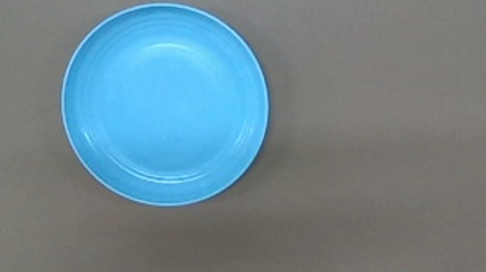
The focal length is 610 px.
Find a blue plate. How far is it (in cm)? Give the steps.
Position in the image: (165, 93)
Opposite edges: (62, 104), (268, 104)
Size in pixels = 268 - 62 = 206 px
Physical size ≈ 19.8 cm
Depth = focal length * physical size / size in pixels = 610 * 19.8 / 206 = 58.6 cm
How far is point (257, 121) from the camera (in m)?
0.598
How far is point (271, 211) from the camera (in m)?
0.635
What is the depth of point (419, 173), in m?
0.630
